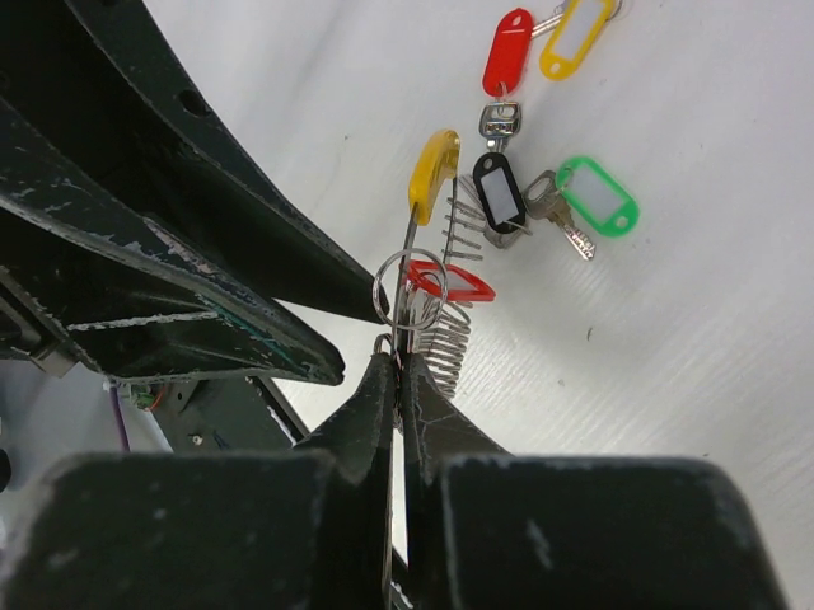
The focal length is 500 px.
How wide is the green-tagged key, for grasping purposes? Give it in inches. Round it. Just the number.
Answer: 1
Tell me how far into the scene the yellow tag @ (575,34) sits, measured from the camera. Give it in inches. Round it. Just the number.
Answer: 10
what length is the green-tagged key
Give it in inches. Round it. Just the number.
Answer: 2
